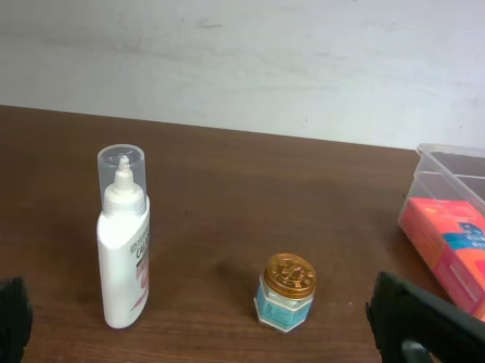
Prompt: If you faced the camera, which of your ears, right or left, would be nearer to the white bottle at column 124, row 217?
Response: right

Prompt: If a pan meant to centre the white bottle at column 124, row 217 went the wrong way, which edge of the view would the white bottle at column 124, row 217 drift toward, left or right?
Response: left

